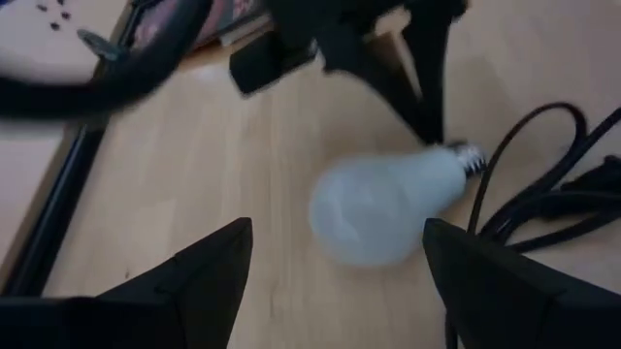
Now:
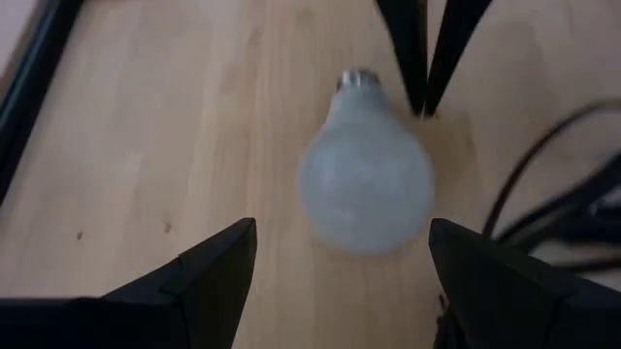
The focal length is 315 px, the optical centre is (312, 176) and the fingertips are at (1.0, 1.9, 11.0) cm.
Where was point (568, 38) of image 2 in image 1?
[518, 64]
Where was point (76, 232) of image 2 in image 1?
[123, 271]
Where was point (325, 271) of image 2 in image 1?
[344, 286]
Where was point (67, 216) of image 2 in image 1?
[114, 258]
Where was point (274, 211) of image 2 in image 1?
[295, 243]
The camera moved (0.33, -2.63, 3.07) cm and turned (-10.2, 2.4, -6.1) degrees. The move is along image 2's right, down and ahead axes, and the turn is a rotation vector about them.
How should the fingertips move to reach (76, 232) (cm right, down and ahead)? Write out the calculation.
Same point in image 1: (123, 271)
Lens distortion: small
Without the rotation = (123, 271) rotated by (10.2, -2.4, 6.1) degrees = (105, 193)
Disparity in y = 193 − 232 = -39 px
Pixels from centre = 193 − 176 = 17 px
Depth = (focal length × move down − pixels from centre × move ahead) / disparity = (315 × (-2.63) − 17 × 3.07) / (-39) = (-828.45 − 52.19) / (-39) = -880.64 / (-39) = 22.6 cm
Right of the camera ≈ -17.2 cm
Down from the camera ≈ 4.0 cm
From the fingertips = (right, down, depth) − fingertips = (-17.2, 4.0, 22.6) − (1.0, 1.9, 11.0) = (-18.2, 2.1, 11.6) cm
Between the fingers? no
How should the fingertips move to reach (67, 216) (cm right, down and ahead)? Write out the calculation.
Same point in image 1: (114, 258)
Lens distortion: small
Without the rotation = (114, 258) rotated by (10.2, -2.4, 6.1) degrees = (95, 180)
Disparity in y = 180 − 216 = -36 px
Pixels from centre = 180 − 176 = 4 px
Depth = (focal length × move down − pixels from centre × move ahead) / disparity = (315 × (-2.63) − 4 × 3.07) / (-36) = (-828.45 − 12.28) / (-36) = -840.73 / (-36) = 23.4 cm
Right of the camera ≈ -18.5 cm
Down from the camera ≈ 3.0 cm
From the fingertips = (right, down, depth) − fingertips = (-18.5, 3.0, 23.4) − (1.0, 1.9, 11.0) = (-19.5, 1.1, 12.4) cm
Between the fingers? no
